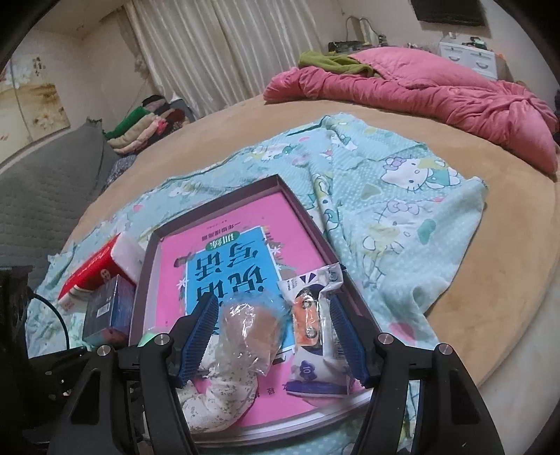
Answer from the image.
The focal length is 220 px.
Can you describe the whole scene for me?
A black two-fingered gripper is held over an open container with a pink inside, which holds a blue printed sheet and some plastic-wrapped items. The container rests on a light blue patterned blanket on a bed with a tan sheet. Behind it are a bright pink comforter, a pile of folded cloths and pale curtains.

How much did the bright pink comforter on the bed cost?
The photo can't show what the comforter cost.

Depth to point <326, 157>, please.
About 36.3 cm.

Please tell me whether point <437, 213> or the spot seen at <228, 252> is farther from the camera.
The spot seen at <228, 252>.

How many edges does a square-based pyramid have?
A square-based pyramid has eight edges.

Between point <295, 92> and the spot seen at <228, 252>, how far is it?
About 88.6 cm.

Who's closer to the camera, point <346, 207> or point <415, 229>?
Point <415, 229>.

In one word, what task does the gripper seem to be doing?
Packing

